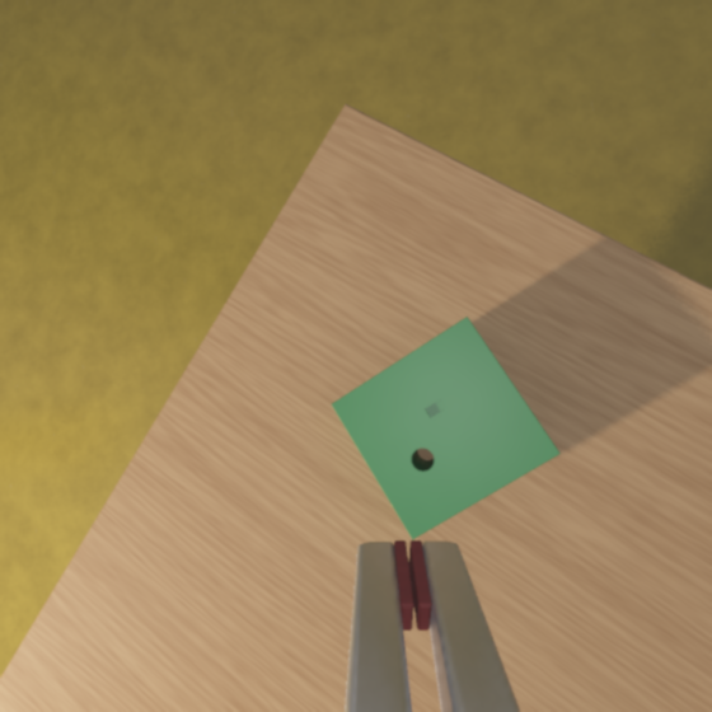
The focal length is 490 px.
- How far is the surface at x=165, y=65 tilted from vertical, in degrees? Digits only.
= 90
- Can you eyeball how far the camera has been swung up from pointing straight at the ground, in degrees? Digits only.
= 12
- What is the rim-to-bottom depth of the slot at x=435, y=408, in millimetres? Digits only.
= 3
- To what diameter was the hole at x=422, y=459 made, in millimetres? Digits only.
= 15
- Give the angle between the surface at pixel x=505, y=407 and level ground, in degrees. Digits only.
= 0
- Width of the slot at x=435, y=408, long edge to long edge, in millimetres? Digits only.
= 7
